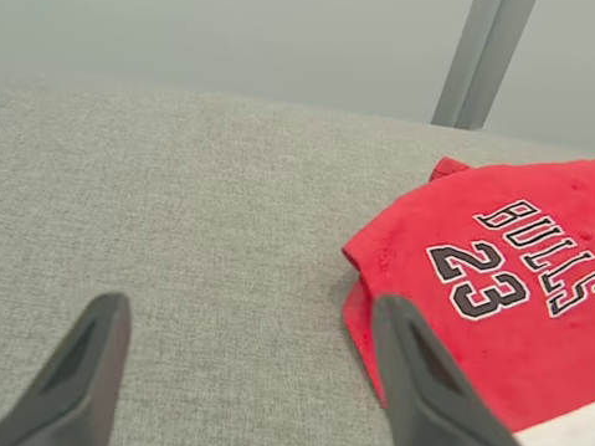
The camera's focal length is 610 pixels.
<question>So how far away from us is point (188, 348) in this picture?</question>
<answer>I'd say 20.4 cm.</answer>
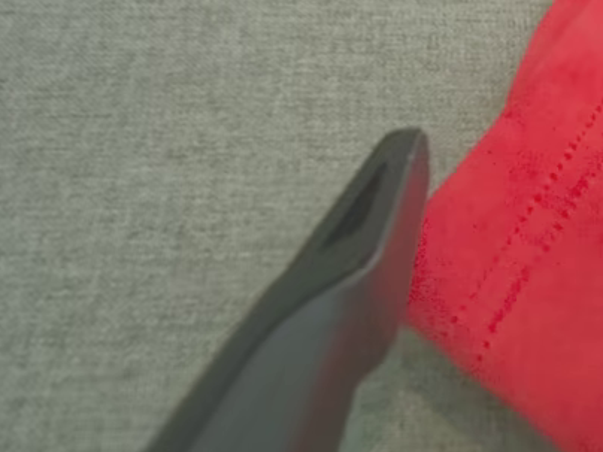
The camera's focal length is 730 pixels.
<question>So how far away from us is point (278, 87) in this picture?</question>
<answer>I'd say 14.3 cm.</answer>
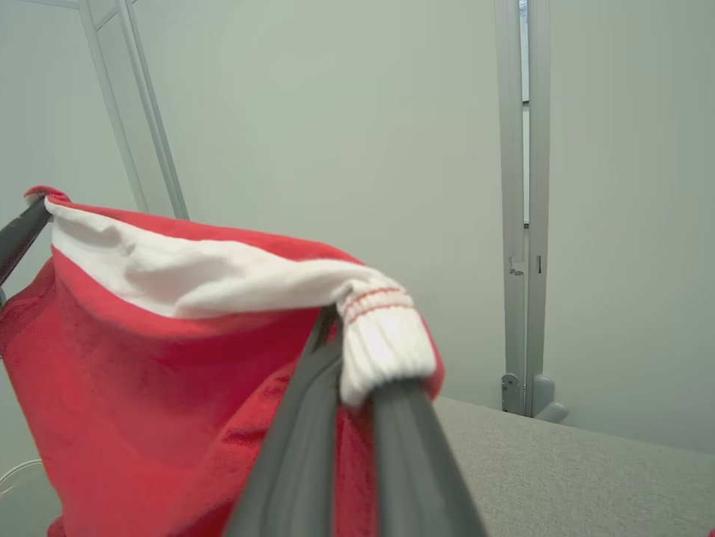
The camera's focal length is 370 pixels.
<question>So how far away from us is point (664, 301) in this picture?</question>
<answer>I'd say 52.7 cm.</answer>
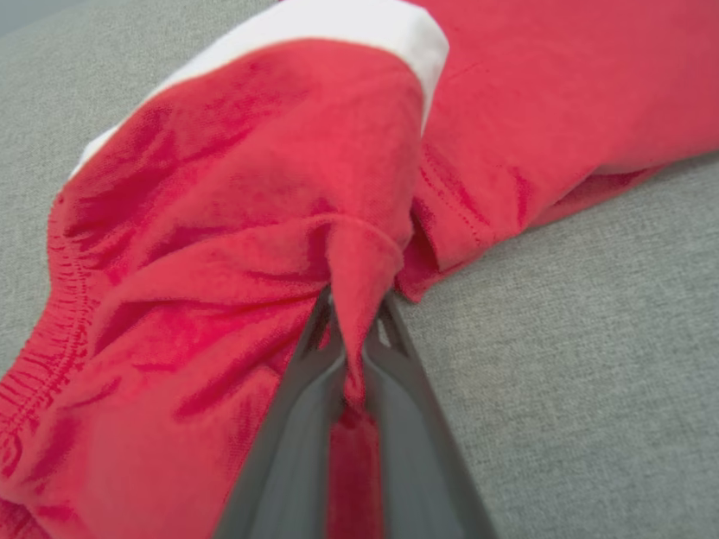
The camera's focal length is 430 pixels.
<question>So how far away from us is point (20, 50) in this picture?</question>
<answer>I'd say 27.0 cm.</answer>
